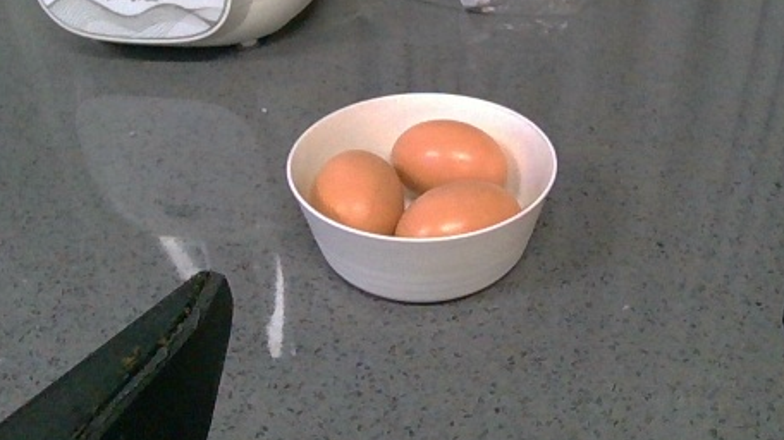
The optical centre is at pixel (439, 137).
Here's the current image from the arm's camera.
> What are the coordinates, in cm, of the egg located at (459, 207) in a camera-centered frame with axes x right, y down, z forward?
(0.8, 2.8, 27.9)
